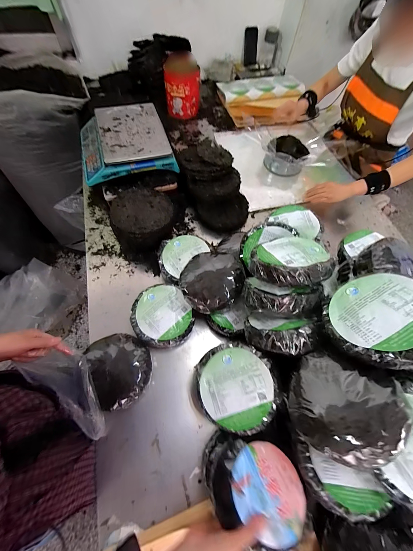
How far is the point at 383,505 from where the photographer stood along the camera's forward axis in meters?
0.395

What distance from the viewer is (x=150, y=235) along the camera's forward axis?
69.7 cm

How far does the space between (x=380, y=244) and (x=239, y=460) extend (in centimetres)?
53.9

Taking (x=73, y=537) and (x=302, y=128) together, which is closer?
(x=73, y=537)

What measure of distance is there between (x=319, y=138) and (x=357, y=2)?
3.232 ft

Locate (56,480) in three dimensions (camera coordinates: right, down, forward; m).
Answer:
(-0.249, 0.340, 0.377)

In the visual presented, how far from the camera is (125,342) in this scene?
58.9 cm

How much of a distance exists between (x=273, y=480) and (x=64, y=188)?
5.092ft

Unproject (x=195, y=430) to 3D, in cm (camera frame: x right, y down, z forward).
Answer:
(-2.7, 38.4, 56.3)

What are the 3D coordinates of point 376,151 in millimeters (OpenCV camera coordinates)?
(773, -563, 1033)

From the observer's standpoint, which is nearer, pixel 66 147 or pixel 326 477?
pixel 326 477

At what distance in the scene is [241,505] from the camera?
1.264ft

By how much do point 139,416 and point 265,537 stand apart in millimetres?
346

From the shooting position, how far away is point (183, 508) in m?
0.499

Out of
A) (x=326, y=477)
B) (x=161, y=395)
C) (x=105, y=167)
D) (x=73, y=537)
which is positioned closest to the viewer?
(x=326, y=477)

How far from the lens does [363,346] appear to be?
376mm

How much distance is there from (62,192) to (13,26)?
836 millimetres

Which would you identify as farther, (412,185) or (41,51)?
(412,185)

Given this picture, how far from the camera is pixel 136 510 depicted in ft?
1.614

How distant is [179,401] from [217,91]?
163.3cm

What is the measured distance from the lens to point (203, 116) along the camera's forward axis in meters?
1.221

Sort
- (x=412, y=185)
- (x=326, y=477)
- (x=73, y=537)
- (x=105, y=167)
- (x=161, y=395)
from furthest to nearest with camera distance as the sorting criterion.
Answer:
(x=412, y=185) > (x=73, y=537) > (x=105, y=167) > (x=161, y=395) > (x=326, y=477)

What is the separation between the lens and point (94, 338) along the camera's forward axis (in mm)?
643
